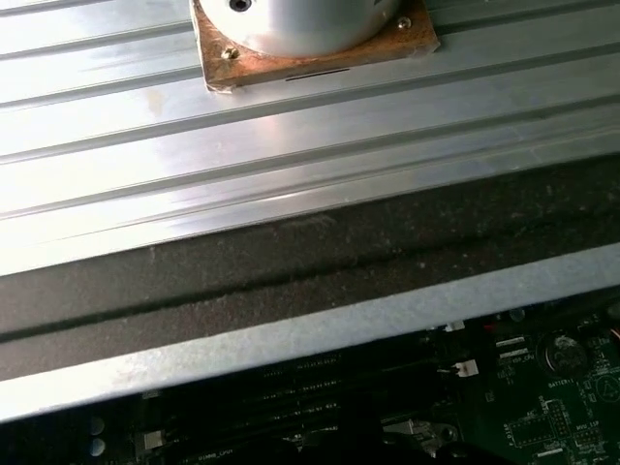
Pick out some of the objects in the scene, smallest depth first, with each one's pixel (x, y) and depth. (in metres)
green circuit board: [516, 410]; 0.185 m
silver metal cylinder: [283, 28]; 0.236 m
copper-colored square plate: [227, 65]; 0.252 m

